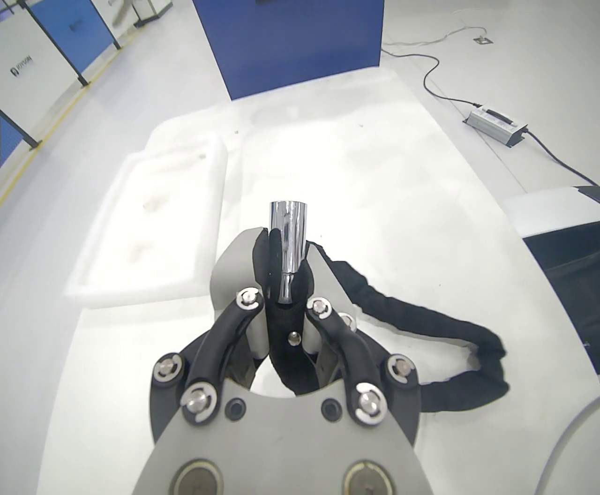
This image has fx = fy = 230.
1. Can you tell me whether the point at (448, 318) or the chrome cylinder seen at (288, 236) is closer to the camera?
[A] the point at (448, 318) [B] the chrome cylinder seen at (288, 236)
[B]
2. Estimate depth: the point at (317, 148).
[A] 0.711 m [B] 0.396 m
[B]
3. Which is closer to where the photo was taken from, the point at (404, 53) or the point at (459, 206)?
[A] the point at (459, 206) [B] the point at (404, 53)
[A]
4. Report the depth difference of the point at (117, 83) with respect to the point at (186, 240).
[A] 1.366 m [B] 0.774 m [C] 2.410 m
[C]
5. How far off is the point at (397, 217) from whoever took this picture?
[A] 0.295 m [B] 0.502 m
[A]
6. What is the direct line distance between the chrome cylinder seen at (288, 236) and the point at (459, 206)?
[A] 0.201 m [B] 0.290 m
[B]
